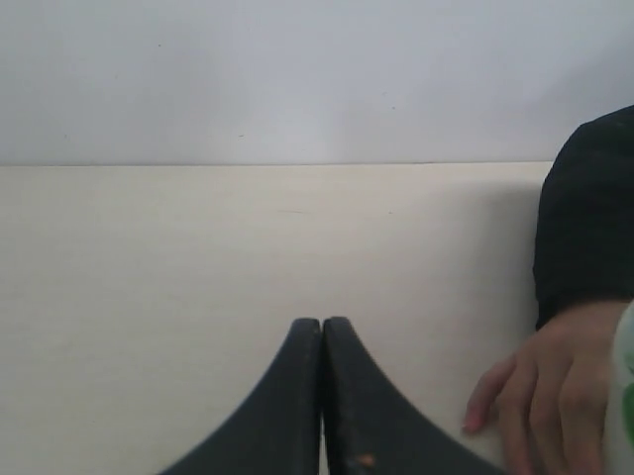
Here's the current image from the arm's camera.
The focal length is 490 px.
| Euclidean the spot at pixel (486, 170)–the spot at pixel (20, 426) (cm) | 58.1 |
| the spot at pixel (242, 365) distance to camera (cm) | 36.9 |
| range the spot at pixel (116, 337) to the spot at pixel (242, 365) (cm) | 10.9 |
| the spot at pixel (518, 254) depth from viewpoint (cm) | 49.0 |
